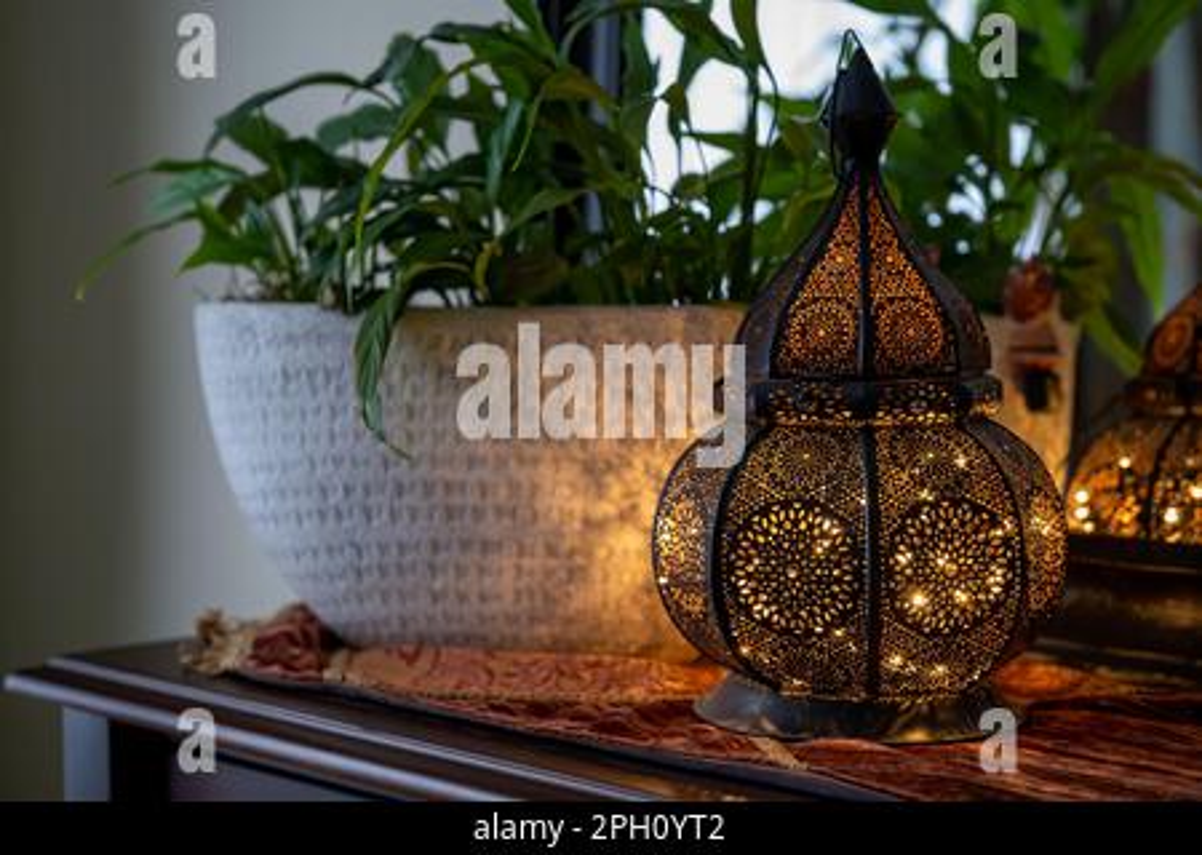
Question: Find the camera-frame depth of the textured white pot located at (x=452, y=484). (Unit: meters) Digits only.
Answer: 1.549

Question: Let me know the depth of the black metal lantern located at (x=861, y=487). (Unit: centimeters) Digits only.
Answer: 135.6

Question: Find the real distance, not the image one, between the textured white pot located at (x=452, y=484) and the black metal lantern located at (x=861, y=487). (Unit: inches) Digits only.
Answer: 11.0

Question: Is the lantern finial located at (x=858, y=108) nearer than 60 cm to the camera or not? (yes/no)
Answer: No.

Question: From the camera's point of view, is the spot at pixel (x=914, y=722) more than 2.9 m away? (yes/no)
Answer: No.

